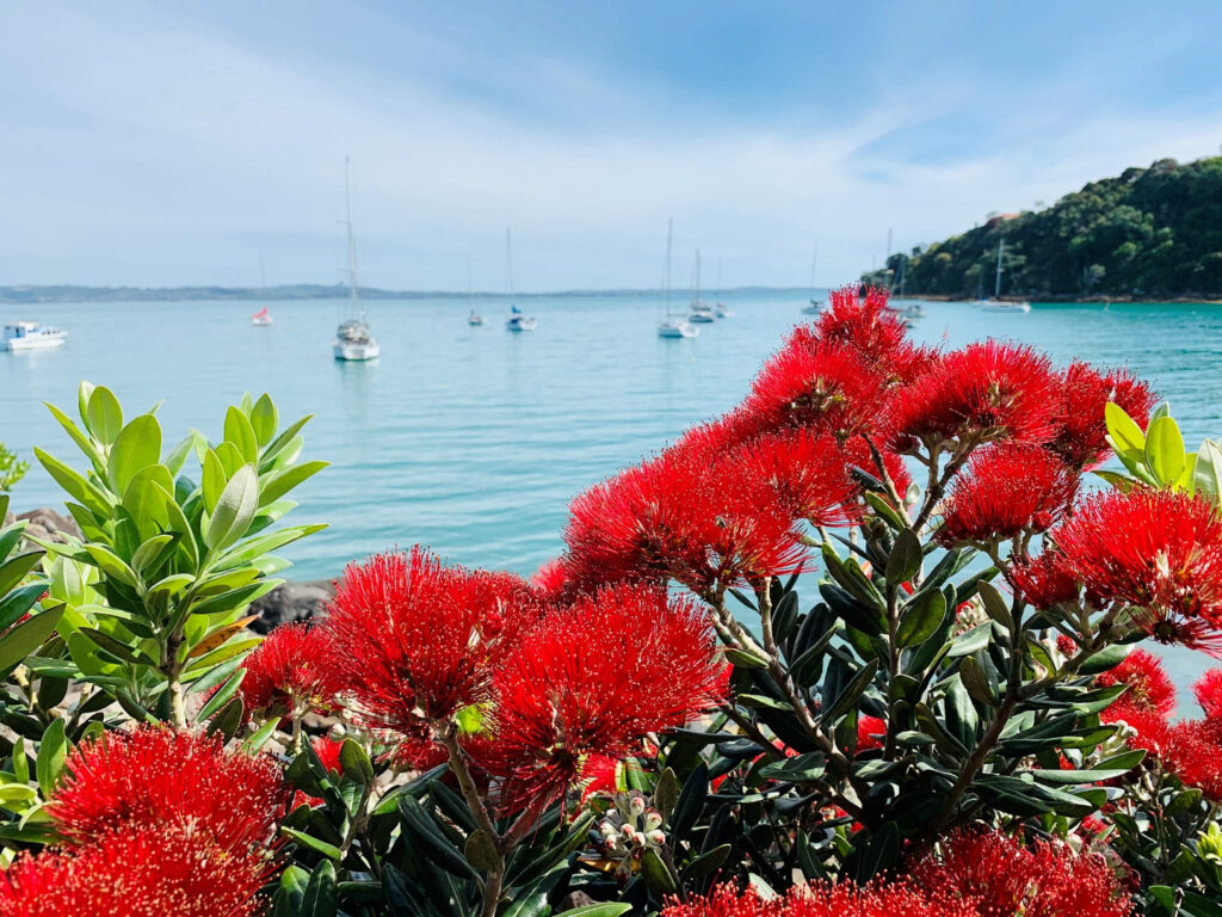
[request] Let me know the depth of the dark rock seen at (291, 604). Answer in meters. Round it.
[reply] around 3.9 m
[request] whether the point at (636, 671) is farther from the viewer than the point at (824, 482)
Yes or no?
[reply] no
[request] how far the dark rock seen at (291, 604) from the point at (579, 694)
Answer in meters. Round it.
[reply] around 3.2 m
[request] Could you check which is nearer to the camera, the point at (802, 469) or the point at (579, 694)?
[reply] the point at (579, 694)
[request] Estimate how far the point at (636, 671) lies from the point at (824, 482) in the physical scene. Answer in meters. Round it.
[reply] around 0.4 m
